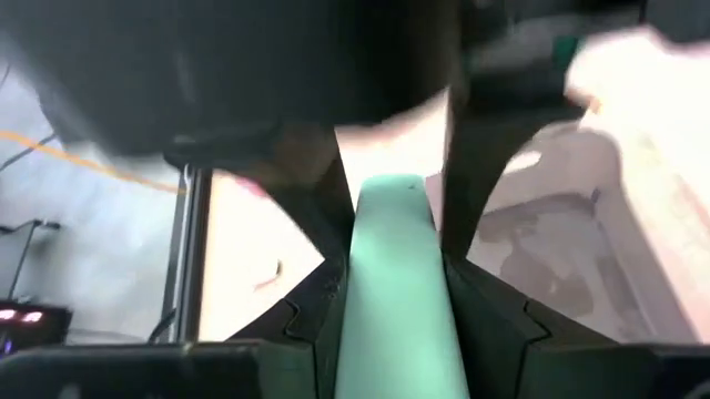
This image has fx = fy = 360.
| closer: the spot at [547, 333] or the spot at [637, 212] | spot at [547, 333] |
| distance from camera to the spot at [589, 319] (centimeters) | 25.1 |
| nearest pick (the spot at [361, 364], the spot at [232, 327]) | spot at [361, 364] |
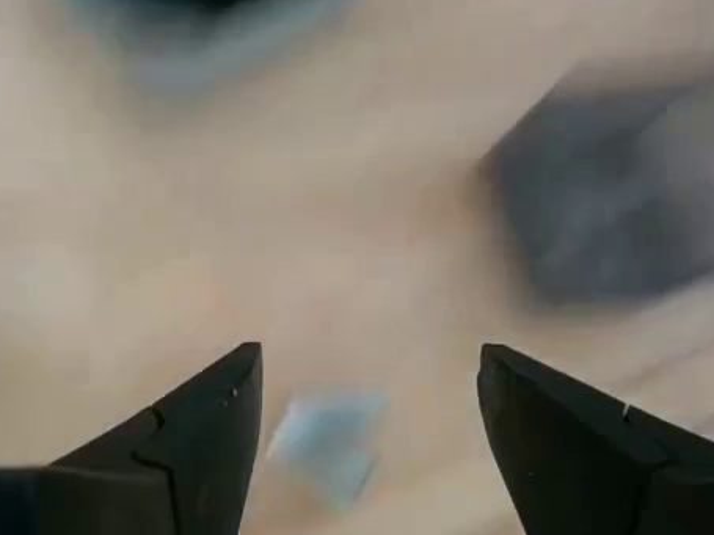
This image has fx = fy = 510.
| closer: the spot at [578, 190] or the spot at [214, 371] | spot at [214, 371] |
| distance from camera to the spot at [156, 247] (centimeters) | 27.4 |
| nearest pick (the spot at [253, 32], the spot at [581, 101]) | spot at [253, 32] |
